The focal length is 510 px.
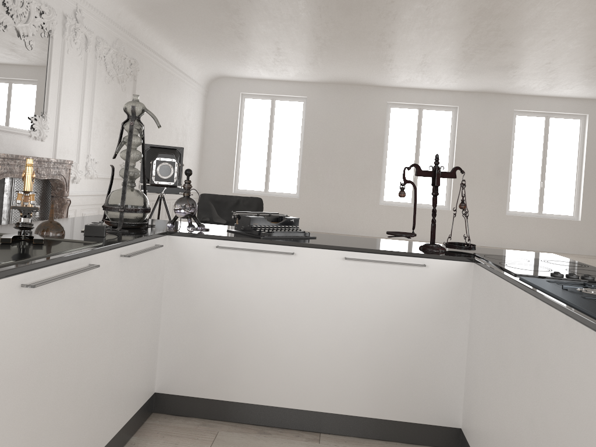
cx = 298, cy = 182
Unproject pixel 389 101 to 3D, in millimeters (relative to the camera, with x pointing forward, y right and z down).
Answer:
(13084, 2316, -2054)

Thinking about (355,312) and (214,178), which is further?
(214,178)

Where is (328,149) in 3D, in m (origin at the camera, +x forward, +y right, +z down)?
(13.21, 0.78, -0.85)

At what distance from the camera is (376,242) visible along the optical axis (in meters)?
2.71

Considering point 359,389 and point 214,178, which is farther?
point 214,178

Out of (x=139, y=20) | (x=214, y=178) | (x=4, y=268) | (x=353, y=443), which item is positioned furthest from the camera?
(x=214, y=178)

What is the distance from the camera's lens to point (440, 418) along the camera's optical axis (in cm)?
237

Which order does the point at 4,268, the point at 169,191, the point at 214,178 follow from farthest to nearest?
1. the point at 214,178
2. the point at 169,191
3. the point at 4,268

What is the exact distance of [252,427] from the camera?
2429 millimetres

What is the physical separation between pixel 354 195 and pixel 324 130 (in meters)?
1.82

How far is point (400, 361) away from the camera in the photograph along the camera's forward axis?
7.85 feet

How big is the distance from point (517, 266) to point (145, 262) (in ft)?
5.19

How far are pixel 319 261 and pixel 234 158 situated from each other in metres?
11.2

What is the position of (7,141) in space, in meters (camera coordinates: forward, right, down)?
(5.74, -3.24, -0.45)

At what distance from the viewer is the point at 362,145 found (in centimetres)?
1313

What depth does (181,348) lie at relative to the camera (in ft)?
8.16

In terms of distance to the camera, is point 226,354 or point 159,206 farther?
point 159,206

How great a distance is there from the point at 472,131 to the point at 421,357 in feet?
37.3

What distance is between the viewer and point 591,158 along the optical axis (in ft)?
41.4

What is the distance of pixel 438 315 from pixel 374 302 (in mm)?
298

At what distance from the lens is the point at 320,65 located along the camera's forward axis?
445 inches

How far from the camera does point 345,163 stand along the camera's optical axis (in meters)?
13.2

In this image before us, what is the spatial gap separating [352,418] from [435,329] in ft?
1.87
